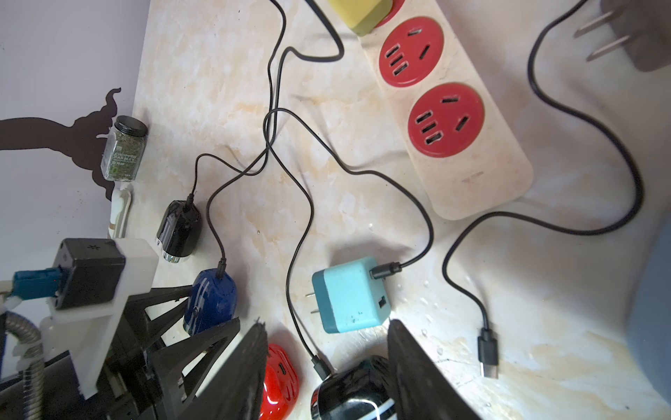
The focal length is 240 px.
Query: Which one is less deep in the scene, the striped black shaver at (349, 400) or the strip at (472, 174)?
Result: The strip
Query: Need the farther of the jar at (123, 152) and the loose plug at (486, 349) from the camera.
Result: The jar
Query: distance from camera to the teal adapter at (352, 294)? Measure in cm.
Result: 15.9 centimeters
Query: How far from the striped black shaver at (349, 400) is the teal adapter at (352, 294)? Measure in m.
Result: 0.062 meters
